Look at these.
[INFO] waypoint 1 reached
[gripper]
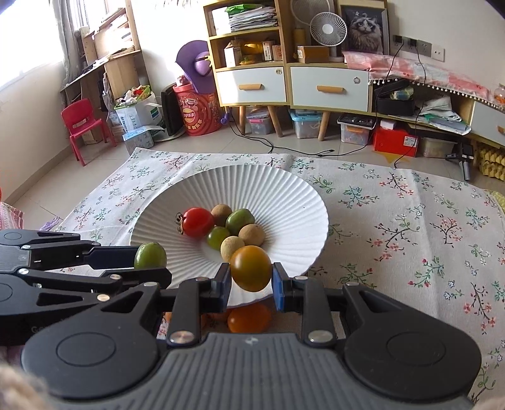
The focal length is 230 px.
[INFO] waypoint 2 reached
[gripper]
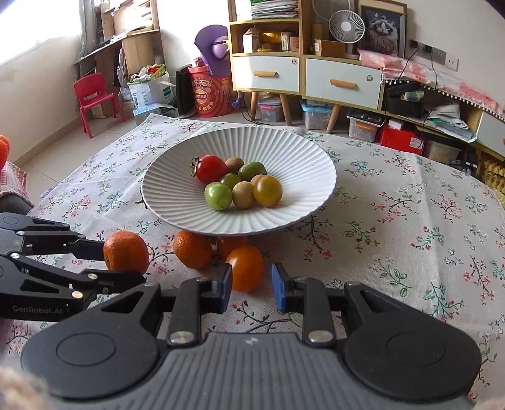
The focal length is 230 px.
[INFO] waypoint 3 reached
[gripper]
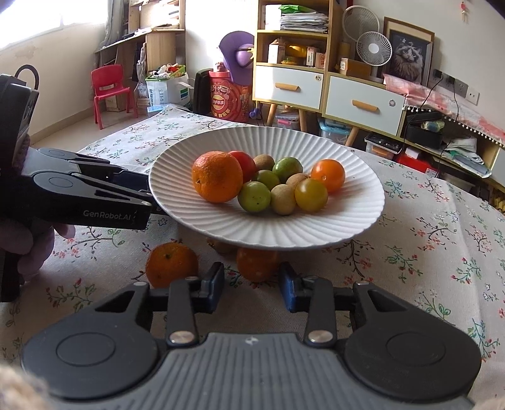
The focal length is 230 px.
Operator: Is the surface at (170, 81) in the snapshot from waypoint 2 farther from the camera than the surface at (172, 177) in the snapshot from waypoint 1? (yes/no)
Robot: Yes
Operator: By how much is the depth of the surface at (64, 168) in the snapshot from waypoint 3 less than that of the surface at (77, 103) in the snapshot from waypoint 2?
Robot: 63in
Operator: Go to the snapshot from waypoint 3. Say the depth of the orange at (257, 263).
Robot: Approx. 6in
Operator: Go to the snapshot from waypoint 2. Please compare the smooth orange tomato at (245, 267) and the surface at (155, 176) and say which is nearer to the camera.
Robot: The smooth orange tomato at (245, 267)
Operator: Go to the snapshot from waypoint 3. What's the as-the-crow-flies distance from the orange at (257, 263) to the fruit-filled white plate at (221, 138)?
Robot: Approx. 7in
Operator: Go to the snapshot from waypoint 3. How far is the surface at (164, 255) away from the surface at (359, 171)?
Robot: Approx. 8in
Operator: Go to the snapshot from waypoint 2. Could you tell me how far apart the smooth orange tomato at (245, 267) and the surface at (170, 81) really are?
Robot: Approx. 70in
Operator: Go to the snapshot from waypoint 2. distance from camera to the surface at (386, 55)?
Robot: Approx. 31in
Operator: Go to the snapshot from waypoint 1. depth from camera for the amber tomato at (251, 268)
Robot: Approx. 5in
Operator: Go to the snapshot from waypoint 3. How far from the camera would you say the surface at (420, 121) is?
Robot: Approx. 30in
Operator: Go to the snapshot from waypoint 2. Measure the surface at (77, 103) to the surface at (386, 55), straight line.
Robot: Approx. 104in
